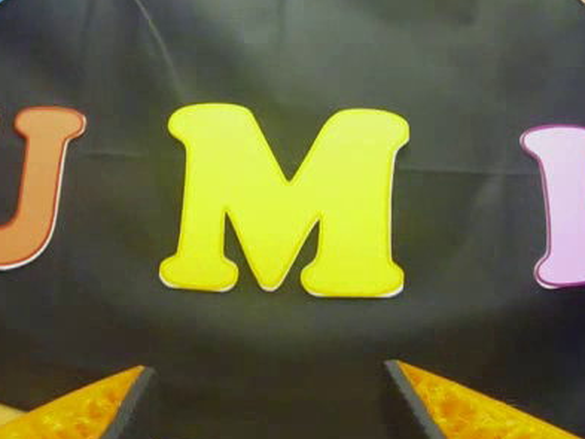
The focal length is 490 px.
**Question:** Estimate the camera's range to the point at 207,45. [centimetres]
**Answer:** 64.9 centimetres.

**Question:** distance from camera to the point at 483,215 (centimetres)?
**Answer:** 66.0 centimetres.

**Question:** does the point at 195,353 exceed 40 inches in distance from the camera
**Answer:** No.

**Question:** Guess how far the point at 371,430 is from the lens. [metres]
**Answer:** 0.656 metres.

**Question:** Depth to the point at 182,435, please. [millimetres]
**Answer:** 653 millimetres.

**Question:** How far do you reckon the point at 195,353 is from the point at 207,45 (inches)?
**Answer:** 19.6 inches.

